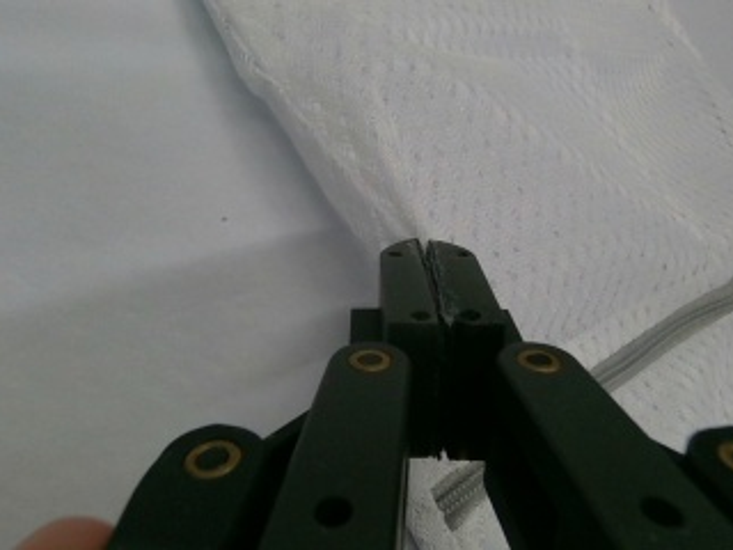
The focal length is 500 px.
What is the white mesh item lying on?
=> A plain white surface
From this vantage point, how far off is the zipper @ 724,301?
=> I'd estimate 23.5 centimeters.
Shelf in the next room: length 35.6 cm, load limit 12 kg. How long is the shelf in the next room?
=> The shelf in the next room is 35.6 cm long.
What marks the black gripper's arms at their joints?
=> The joints have brass-coloured rings around dark holes.
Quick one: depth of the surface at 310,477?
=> It's roughly 5.5 centimeters from the lens.
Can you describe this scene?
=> A black gripper with its jaws together reaches over a white mesh fabric item with a grey zipper. The fabric rests on a plain white surface, and a bit of a fingertip shows at the lower left corner.
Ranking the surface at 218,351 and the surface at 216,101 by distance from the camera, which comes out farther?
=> My answer is the surface at 216,101.
